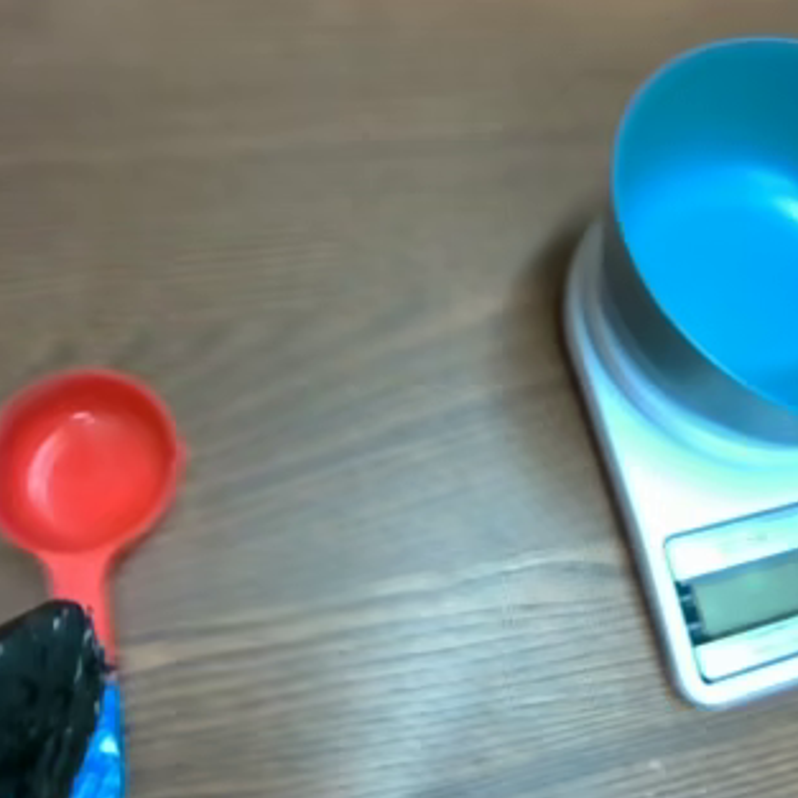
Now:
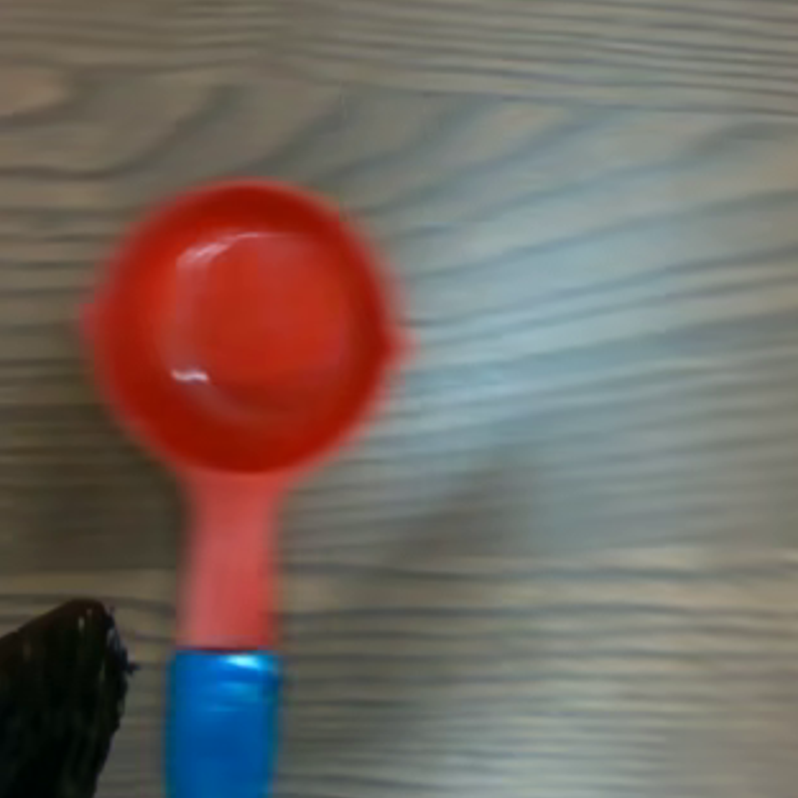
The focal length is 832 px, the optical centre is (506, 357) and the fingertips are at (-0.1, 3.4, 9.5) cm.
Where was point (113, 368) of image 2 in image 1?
out of view
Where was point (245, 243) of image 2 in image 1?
[81, 418]
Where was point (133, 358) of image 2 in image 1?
[6, 495]
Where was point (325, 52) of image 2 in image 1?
[125, 311]
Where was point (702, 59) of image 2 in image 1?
[370, 274]
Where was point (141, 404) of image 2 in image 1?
[11, 521]
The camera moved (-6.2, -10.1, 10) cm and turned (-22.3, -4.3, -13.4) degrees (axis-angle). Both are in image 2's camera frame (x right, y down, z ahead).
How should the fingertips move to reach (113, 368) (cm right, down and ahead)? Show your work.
Same point in image 1: out of view, so can't triangulate
Depth by eye: about 17.5 cm
Right of the camera = (x - centre x) * depth / focal length = (113 - 506) * 17.5 / 832 = -8.3 cm
Down from the camera = (y - centre y) * depth / focal length = (368 - 357) * 17.5 / 832 = 0.2 cm
From the fingertips = (right, down, depth) - fingertips = (-8.3, 0.2, 17.5) - (-0.1, 3.4, 9.5) = (-8.2, -3.2, 8.0) cm
Between the fingers? no
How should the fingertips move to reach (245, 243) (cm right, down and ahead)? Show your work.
Same point in image 1: (81, 418)
Lens distortion: small
Without the rotation = (81, 418) rotated by (22.3, 4.3, 13.4) degrees = (166, -8)
Shift in y = -8 - 243 = -251 px
Pixels from centre = -8 - 357 = -365 px
Depth = (focal length * move down - pixels from centre * move ahead) / shift = (832 * (-10.1) - (-365) * 10) / (-251) = (-8403.2 - (-3650)) / (-251) = -4753.2 / (-251) = 18.9 cm
Right of the camera = (x - centre x) * depth / focal length = (245 - 506) * 18.9 / 832 = -5.9 cm
Down from the camera = (y - centre y) * depth / focal length = (243 - 357) * 18.9 / 832 = -2.6 cm
From the fingertips = (right, down, depth) - fingertips = (-5.9, -2.6, 18.9) - (-0.1, 3.4, 9.5) = (-5.8, -6.0, 9.4) cm
Between the fingers? no
